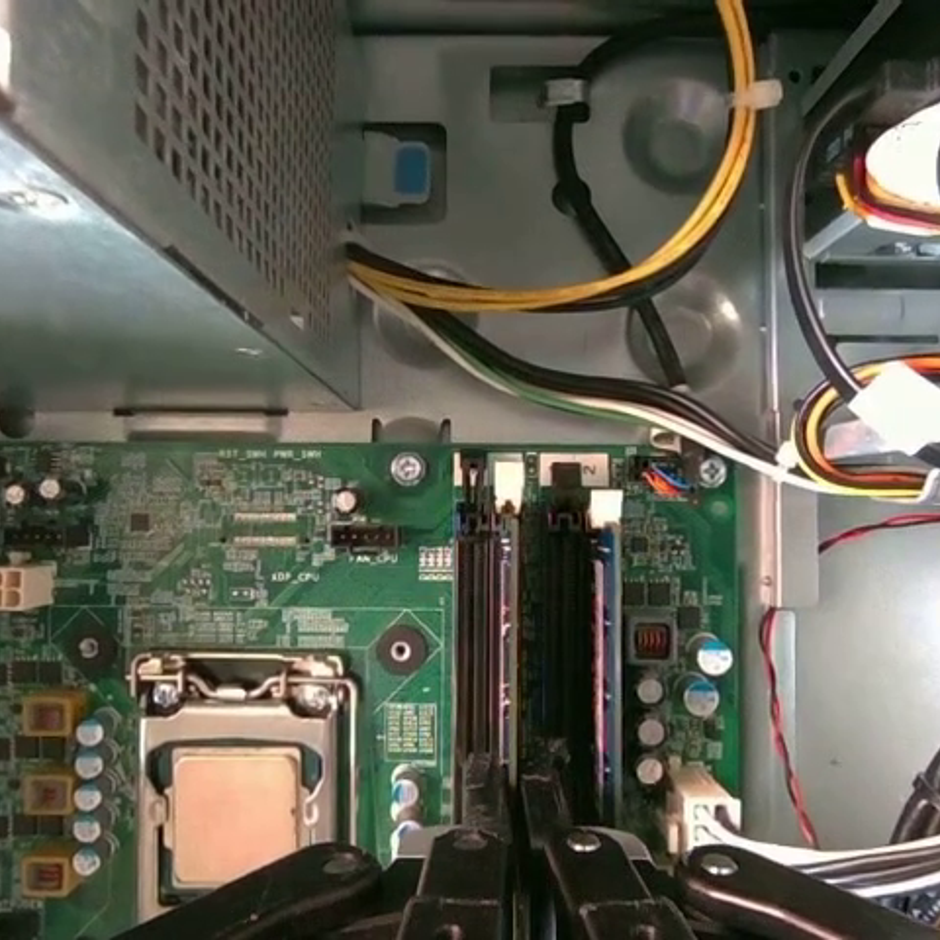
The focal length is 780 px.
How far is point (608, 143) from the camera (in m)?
0.199
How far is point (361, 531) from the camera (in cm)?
18.4
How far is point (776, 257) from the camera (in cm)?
19.2
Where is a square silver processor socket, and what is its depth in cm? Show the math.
Pixel: (235, 794)
Edges: (169, 817), (300, 817)
Size in pixels = 300 - 169 = 131 px
Actual size ≈ 3.0 cm
Distance from the camera = focal length * actual size / size in pixels = 780 * 3.0 / 131 = 17.9 cm
